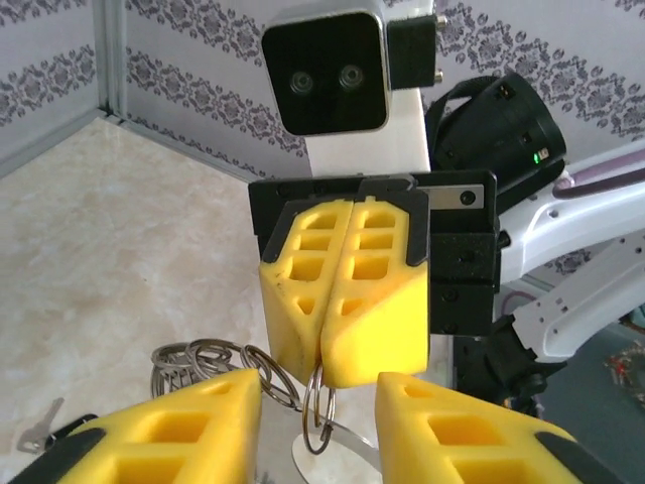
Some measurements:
| pixel (282, 192) vs pixel (16, 347) nearer camera | pixel (282, 192) |
| pixel (460, 412) vs the keys at (36, 430) nearer camera | pixel (460, 412) |
| pixel (403, 312) vs pixel (608, 446) nearer camera | pixel (403, 312) |
| pixel (14, 210) vs pixel (270, 184) nearer camera | pixel (270, 184) |
